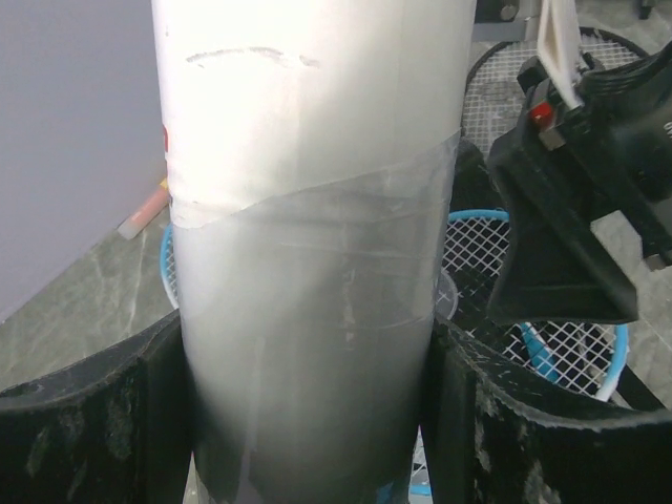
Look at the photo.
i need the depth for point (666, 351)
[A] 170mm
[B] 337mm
B
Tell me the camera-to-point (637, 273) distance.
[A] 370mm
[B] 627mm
A
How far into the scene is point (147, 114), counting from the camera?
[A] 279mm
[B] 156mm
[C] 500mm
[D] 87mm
C
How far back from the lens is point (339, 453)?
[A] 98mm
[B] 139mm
A
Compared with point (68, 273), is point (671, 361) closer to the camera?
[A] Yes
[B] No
A
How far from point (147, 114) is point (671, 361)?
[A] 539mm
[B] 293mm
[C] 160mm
A
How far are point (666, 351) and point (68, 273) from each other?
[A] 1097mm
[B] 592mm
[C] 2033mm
B
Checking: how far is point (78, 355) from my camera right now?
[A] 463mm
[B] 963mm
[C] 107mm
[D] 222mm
A
